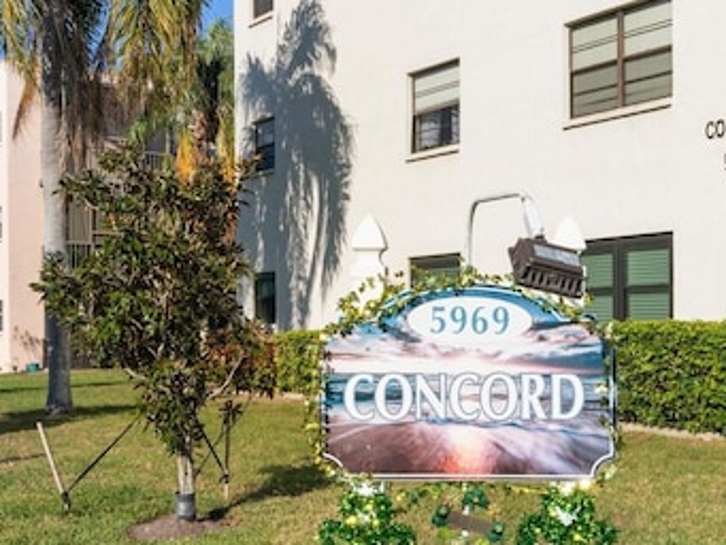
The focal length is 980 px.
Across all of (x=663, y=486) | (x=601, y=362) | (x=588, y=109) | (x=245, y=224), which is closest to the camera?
(x=601, y=362)

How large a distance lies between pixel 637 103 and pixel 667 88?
46 cm

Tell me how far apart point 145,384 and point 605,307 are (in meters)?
7.42

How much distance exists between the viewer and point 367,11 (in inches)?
684

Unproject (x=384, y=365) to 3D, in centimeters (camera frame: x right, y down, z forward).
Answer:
(7, 29, 301)

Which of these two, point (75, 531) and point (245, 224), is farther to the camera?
point (245, 224)

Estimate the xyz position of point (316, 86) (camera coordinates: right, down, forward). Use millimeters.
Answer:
(-852, -3475, 18693)

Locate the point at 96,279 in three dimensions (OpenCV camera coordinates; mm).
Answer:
(-1867, 61, 7090)

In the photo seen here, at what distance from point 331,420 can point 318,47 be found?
53.6 feet

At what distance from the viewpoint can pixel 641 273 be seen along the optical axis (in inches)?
488

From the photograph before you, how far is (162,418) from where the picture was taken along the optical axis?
7115 mm

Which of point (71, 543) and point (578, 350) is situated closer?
point (578, 350)

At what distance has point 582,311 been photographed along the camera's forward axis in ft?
9.96

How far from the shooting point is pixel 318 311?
1886 centimetres

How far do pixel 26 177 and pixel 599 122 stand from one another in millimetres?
24013

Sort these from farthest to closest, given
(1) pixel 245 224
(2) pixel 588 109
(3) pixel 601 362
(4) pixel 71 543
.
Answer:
1. (1) pixel 245 224
2. (2) pixel 588 109
3. (4) pixel 71 543
4. (3) pixel 601 362

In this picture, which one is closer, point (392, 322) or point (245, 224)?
point (392, 322)

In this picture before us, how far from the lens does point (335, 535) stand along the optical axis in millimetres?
3040

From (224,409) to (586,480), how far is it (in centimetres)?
504

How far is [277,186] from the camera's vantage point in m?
19.9

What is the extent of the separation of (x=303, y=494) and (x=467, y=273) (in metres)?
5.67

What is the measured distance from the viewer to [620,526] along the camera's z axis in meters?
6.58

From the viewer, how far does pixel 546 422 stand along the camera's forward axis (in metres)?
2.96
